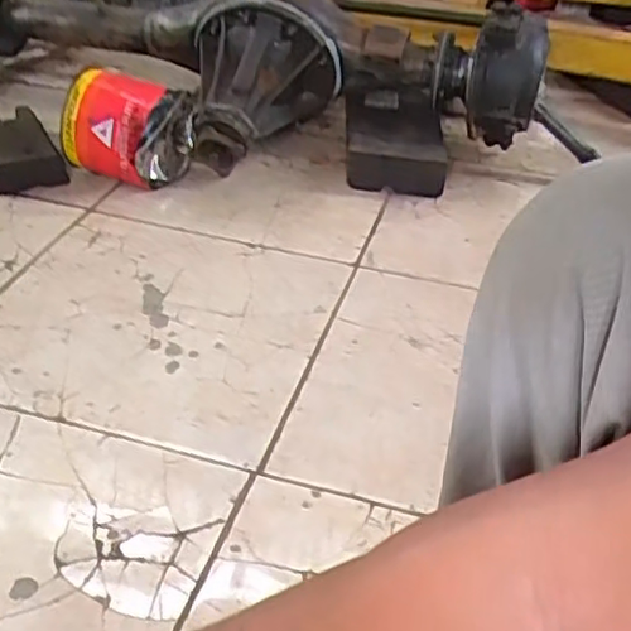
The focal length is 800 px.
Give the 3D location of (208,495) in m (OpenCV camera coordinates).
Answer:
(-0.098, 0.166, 0.736)

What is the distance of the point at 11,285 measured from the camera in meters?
0.966

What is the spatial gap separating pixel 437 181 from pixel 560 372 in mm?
992

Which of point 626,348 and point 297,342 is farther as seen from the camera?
point 297,342

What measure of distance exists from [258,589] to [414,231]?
2.030ft

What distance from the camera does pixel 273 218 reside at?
1.132m

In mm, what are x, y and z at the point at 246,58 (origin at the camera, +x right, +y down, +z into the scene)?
(-101, -376, 1176)

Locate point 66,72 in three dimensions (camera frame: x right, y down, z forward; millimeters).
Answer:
(-455, -443, 1462)

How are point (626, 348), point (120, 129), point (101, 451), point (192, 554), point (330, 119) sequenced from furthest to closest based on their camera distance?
1. point (330, 119)
2. point (120, 129)
3. point (101, 451)
4. point (192, 554)
5. point (626, 348)

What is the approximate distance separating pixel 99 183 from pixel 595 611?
3.424 feet

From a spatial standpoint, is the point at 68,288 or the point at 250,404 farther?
the point at 68,288

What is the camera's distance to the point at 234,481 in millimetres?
759

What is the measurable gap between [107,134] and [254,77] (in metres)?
0.228

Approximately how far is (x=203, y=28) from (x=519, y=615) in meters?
1.129

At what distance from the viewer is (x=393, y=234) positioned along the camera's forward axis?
112.8 cm

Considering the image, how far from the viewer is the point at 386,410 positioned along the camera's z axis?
858mm

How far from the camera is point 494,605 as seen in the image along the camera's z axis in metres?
0.233

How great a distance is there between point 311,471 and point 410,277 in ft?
1.200

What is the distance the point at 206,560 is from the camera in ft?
2.232

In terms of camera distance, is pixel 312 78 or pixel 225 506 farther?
pixel 312 78

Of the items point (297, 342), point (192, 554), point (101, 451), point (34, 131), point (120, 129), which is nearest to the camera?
point (192, 554)

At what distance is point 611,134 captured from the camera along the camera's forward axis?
149.5 centimetres

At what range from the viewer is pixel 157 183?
116.7 centimetres
